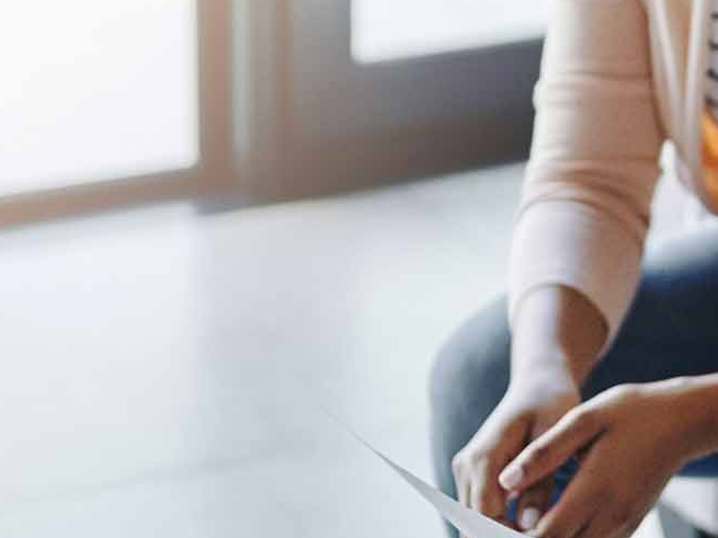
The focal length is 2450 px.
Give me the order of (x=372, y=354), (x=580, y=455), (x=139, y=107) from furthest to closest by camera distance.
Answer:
(x=139, y=107)
(x=372, y=354)
(x=580, y=455)

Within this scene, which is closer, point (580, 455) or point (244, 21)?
point (580, 455)

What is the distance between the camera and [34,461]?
2421mm

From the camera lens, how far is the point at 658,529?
7.25 ft

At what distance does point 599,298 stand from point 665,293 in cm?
15

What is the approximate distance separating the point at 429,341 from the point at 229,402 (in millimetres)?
260

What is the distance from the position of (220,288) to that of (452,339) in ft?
3.34

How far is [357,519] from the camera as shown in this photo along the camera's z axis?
231 cm

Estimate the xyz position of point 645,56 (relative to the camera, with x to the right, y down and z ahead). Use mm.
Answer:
(204, -152, 1744)

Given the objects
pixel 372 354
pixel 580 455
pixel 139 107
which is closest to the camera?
pixel 580 455

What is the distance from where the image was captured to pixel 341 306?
9.12 ft

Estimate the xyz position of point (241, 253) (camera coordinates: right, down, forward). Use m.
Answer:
(-0.14, -0.02, 2.93)

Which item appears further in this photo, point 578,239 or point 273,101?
point 273,101

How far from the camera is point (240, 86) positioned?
121 inches

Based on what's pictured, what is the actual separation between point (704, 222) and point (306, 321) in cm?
88

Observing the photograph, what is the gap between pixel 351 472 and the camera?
94.9 inches

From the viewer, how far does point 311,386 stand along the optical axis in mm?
2587

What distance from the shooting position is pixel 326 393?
2576 millimetres

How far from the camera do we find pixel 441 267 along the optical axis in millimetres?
2892

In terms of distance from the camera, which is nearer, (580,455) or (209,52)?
(580,455)

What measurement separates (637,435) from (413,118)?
175cm

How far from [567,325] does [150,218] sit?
1.47 m

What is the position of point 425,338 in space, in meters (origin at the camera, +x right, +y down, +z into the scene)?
(0.07, 0.08, 2.70)
